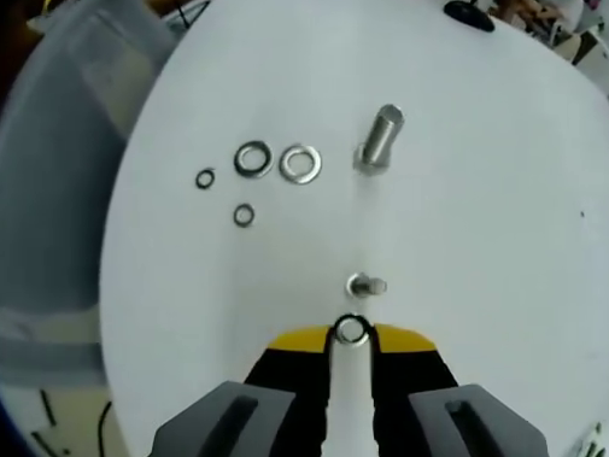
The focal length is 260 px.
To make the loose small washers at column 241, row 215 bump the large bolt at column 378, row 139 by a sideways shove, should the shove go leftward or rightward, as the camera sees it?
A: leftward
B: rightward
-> B
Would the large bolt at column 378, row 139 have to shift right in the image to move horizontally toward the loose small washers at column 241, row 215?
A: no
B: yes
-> A
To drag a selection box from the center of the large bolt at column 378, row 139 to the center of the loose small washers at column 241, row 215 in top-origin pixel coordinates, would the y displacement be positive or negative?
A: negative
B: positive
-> B
